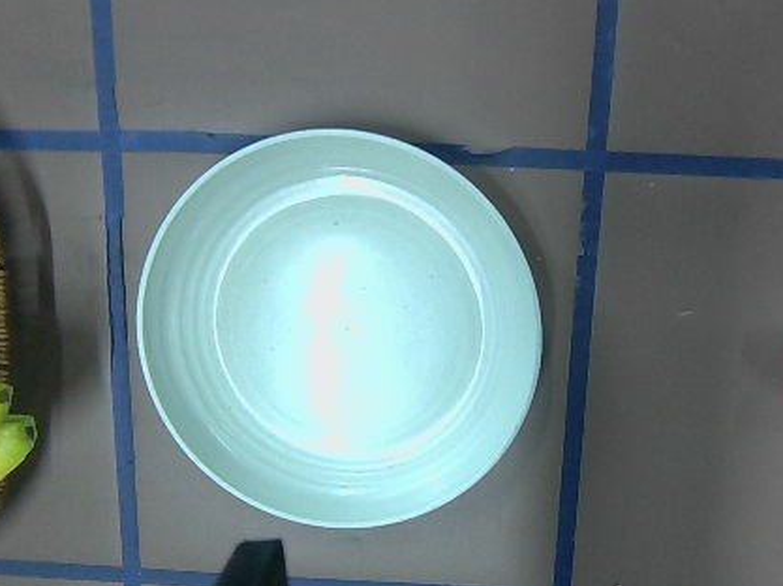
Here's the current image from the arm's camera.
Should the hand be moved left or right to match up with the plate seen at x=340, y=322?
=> left
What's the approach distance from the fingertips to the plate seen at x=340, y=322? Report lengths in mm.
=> 281mm
